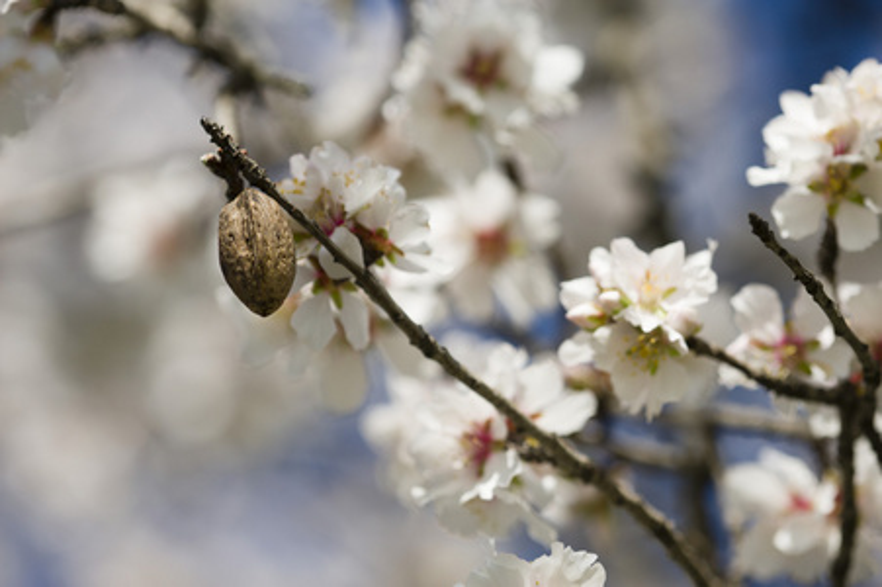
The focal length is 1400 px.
Operator: Let me know the length of the flower center at (480, 445). Measure in inches.
Robot: That's around 0.6 in.
Operator: Let's figure out how wide the textured nut shell at (257, 251) is. Measure in inches.
Robot: Best guess: 0.7 in.
Operator: Whats the length of the almond tree branch at (761, 378)
Measure in inches.
Robot: It's about 1.7 in long.
Operator: Would a 3.5 in slot accommodate the blossom cluster at (476, 443) widthwise? (yes/no)
Robot: yes
Operator: distance from camera to the textured nut shell at (257, 251) (inches)?
Robot: Roughly 13.3 in from the viewpoint.
